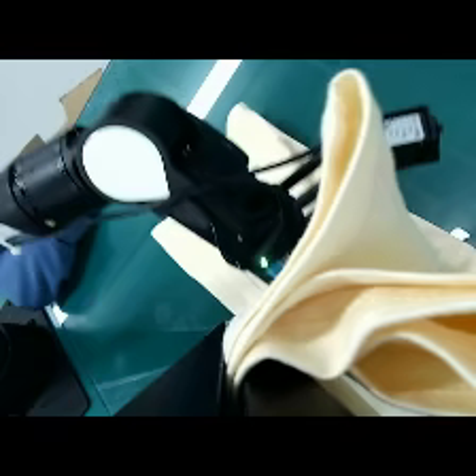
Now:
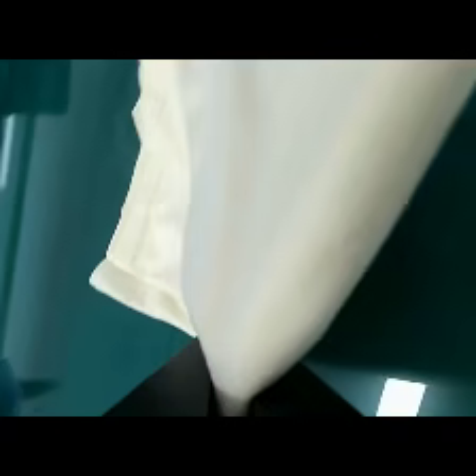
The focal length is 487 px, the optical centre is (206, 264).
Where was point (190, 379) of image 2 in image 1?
on the gripper
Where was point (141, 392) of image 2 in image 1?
on the gripper
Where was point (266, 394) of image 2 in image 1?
on the gripper
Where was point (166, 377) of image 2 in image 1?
on the gripper
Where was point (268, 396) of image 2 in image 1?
on the gripper
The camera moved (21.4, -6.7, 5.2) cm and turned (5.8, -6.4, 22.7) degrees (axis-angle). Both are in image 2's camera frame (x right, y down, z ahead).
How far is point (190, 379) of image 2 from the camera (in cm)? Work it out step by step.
Match in image 1: it moves with the camera, so can't triangulate
Depth ≈ 12.2 cm
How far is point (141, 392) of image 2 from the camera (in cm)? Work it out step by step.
Match in image 1: it moves with the camera, so can't triangulate
Depth ≈ 11.3 cm
